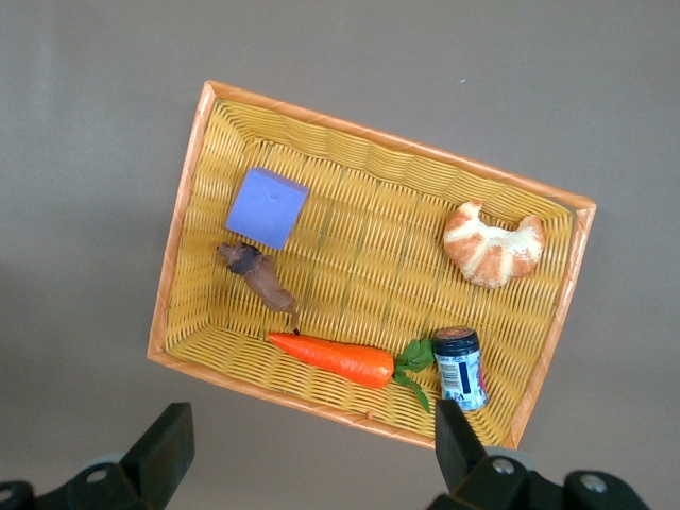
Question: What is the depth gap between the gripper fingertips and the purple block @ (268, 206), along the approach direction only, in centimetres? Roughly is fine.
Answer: approximately 24 cm

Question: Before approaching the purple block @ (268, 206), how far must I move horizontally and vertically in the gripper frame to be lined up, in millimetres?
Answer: 58 mm left, 80 mm up

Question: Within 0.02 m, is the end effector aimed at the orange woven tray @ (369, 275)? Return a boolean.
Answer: false

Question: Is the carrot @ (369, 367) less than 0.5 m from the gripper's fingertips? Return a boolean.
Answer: true

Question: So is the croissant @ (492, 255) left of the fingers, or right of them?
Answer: right

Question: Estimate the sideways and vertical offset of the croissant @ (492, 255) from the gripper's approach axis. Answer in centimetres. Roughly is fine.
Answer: 16 cm right, 3 cm up

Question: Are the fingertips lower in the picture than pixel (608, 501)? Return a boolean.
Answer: false

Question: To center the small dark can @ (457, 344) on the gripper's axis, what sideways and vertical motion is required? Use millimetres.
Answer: 132 mm right, 61 mm down

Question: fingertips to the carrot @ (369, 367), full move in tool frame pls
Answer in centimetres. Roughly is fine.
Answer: 4 cm right, 9 cm down, 27 cm forward

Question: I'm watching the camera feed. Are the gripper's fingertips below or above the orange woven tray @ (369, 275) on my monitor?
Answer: below

